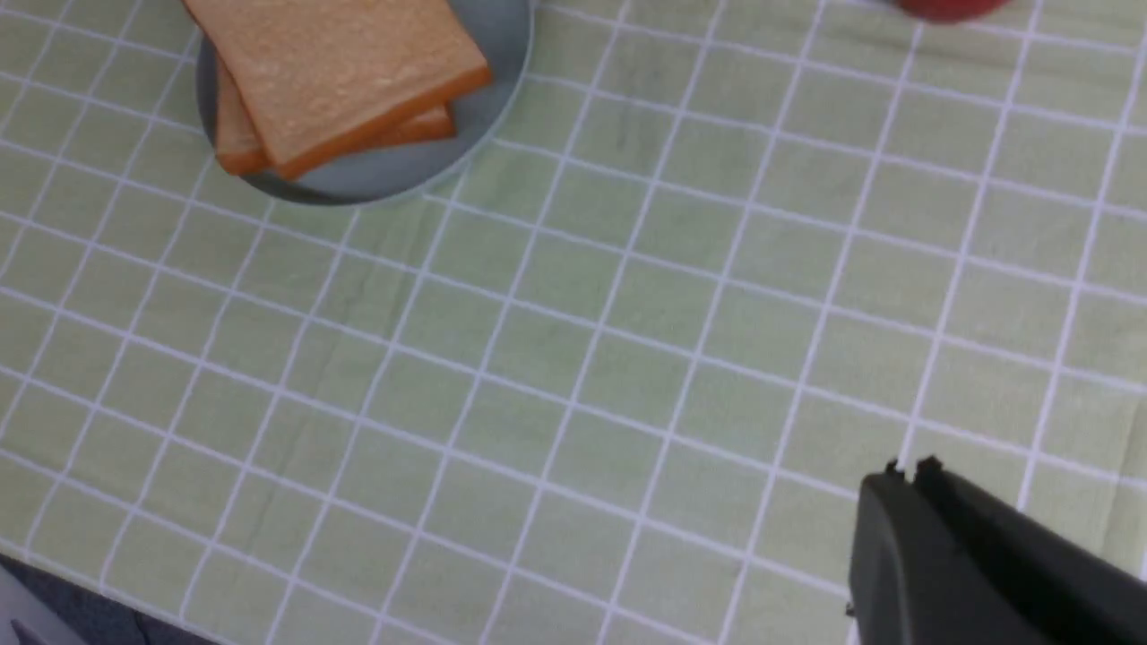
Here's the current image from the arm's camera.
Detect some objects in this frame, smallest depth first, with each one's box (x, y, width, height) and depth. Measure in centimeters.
- bread slice: [184, 0, 308, 179], 40.3 cm
- bread slice: [215, 59, 241, 117], 40.8 cm
- gray plate: [196, 0, 337, 205], 42.7 cm

